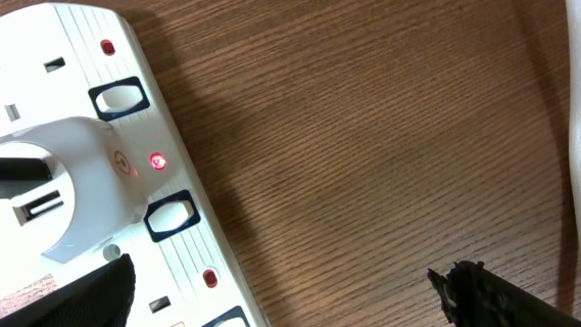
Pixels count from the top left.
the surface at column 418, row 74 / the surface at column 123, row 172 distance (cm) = 14.1
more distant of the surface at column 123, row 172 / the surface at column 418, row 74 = surface at column 418, row 74
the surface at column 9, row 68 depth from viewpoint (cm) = 13.8
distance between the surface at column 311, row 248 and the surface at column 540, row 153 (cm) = 12.5
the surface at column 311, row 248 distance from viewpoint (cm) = 16.2
